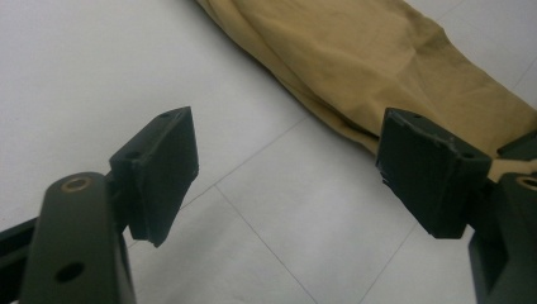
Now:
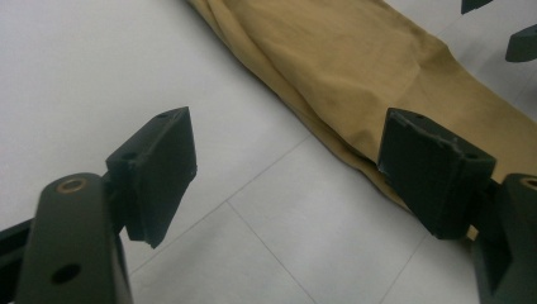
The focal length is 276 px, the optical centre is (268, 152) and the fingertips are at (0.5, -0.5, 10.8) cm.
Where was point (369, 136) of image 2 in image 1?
[369, 109]
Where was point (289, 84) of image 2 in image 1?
[281, 60]
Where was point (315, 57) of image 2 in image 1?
[311, 30]
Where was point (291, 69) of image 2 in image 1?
[285, 43]
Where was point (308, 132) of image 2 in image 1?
[303, 110]
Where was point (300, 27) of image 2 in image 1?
[294, 2]
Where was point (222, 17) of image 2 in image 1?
out of view
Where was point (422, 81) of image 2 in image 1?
[418, 64]
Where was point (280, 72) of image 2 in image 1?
[272, 49]
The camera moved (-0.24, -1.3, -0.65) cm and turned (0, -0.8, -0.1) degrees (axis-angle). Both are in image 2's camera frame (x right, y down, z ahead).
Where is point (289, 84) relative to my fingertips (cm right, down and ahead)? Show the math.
Match in image 1: (281, 60)
Lens distortion: small
Corrected for the turn = (281, 60) rotated by (0, 0.8, 0.1) degrees = (285, 60)
Shift in y = 60 − 84 = -24 px
Pixels from centre = 60 − 152 = -92 px
Depth = (focal length × move down − pixels from centre × move ahead) ÷ shift = (276 × (-1.3) − (-92) × (-0.65)) ÷ (-24) = (-358.8 − 59.8) ÷ (-24) = -418.6 ÷ (-24) = 17.4 cm
Right of the camera = (x − centre x) × depth ÷ focal length = (289 − 268) × 17.4 ÷ 276 = 1.3 cm
Down from the camera = (y − centre y) × depth ÷ focal length = (84 − 152) × 17.4 ÷ 276 = -4.3 cm
Offset = (right, down, depth) − fingertips = (1.3, -4.3, 17.4) − (0.5, -0.5, 10.8) = (0.8, -3.8, 6.6) cm
Between the fingers? no
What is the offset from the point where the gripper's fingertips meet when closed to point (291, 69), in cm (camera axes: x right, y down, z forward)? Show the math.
Match in image 1: (285, 43)
Lens distortion: small
Corrected for the turn = (285, 43) rotated by (0, 0.8, 0.1) degrees = (289, 43)
Shift in y = 43 − 69 = -26 px
Pixels from centre = 43 − 152 = -109 px
Depth = (focal length × move down − pixels from centre × move ahead) ÷ shift = (276 × (-1.3) − (-109) × (-0.65)) ÷ (-26) = (-358.8 − 70.85) ÷ (-26) = -429.65 ÷ (-26) = 16.5 cm
Right of the camera = (x − centre x) × depth ÷ focal length = (291 − 268) × 16.5 ÷ 276 = 1.4 cm
Down from the camera = (y − centre y) × depth ÷ focal length = (69 − 152) × 16.5 ÷ 276 = -5.0 cm
Offset = (right, down, depth) − fingertips = (1.4, -5.0, 16.5) − (0.5, -0.5, 10.8) = (0.9, -4.5, 5.7) cm
Between the fingers? no
